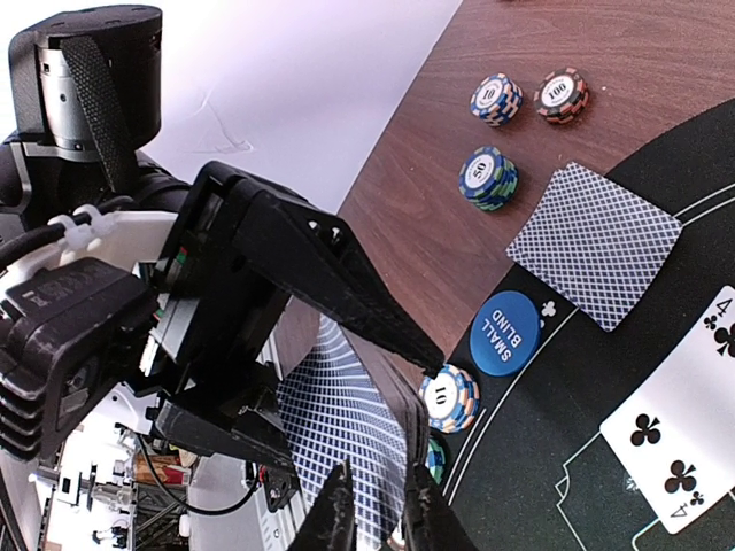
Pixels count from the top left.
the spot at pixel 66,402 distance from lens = 6.1 centimetres
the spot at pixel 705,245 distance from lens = 12.7 centimetres
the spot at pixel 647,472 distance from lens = 11.9 centimetres
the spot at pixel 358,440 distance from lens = 10.8 centimetres
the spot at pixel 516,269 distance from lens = 22.0 centimetres
